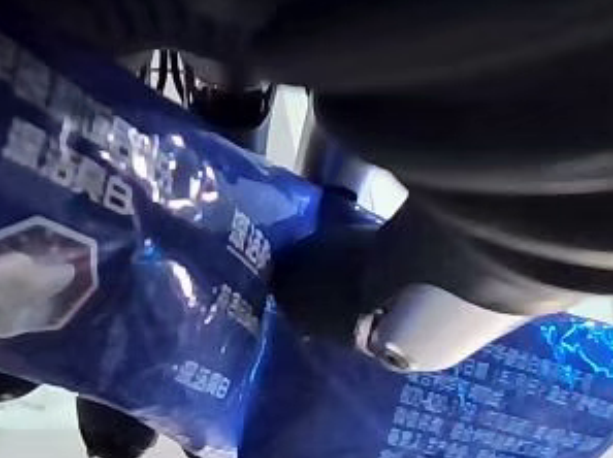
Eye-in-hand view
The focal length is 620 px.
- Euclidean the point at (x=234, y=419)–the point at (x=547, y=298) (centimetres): 6.4
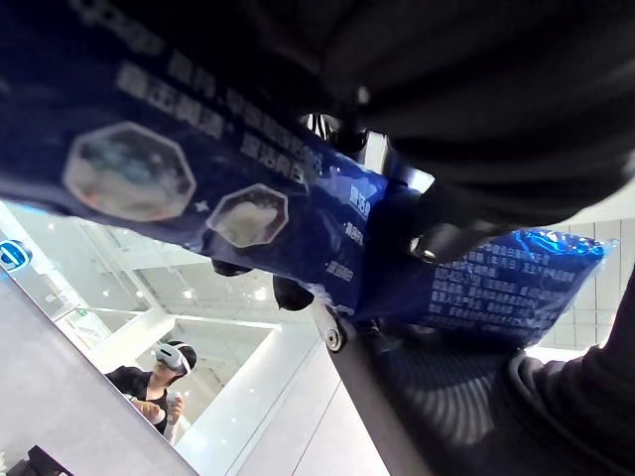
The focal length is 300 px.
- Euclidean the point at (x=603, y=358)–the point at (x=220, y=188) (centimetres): 12.5
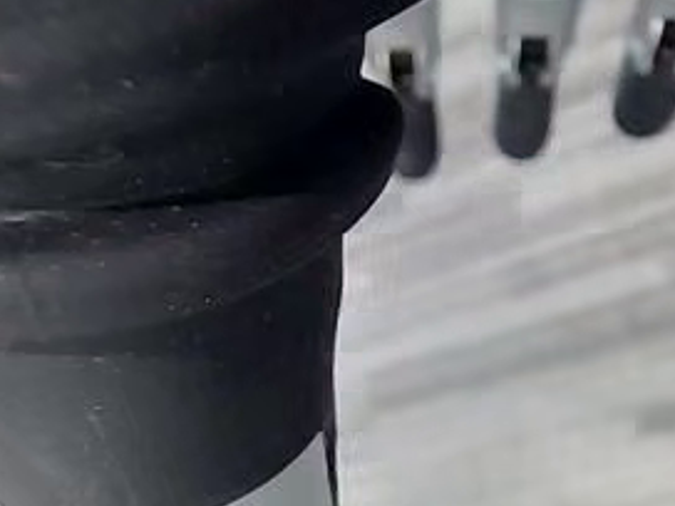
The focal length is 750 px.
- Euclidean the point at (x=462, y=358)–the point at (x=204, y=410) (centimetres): 50.6
